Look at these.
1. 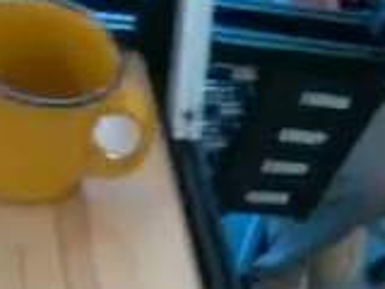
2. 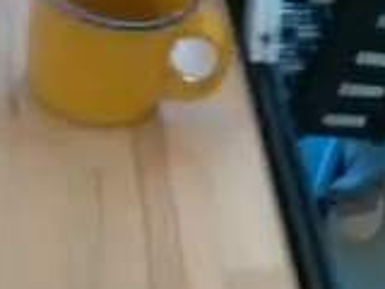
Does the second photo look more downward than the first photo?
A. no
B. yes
B
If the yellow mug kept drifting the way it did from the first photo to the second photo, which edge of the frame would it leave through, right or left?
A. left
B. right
B
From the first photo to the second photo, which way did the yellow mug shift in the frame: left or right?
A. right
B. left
A
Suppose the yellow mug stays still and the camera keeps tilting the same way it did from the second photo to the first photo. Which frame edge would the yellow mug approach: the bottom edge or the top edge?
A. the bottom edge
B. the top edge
A
